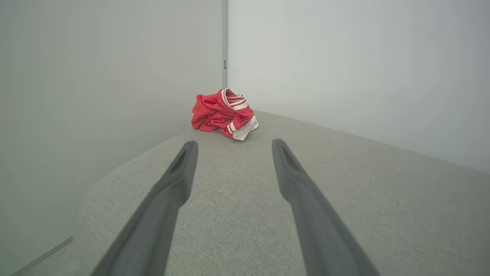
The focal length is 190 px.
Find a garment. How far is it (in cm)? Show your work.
Position in the image: (222, 110)
Endpoints: (221, 132), (232, 91)
Size in pixels = √((232 − 221)² + (132 − 91)²) = 42 px
Actual size ≈ 10.0 cm
Distance = focal length × actual size ÷ size in pixels = 190 × 10.0 ÷ 42 = 45.2 cm
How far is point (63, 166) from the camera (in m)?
0.429
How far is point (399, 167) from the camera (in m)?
0.356
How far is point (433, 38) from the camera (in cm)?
46.5
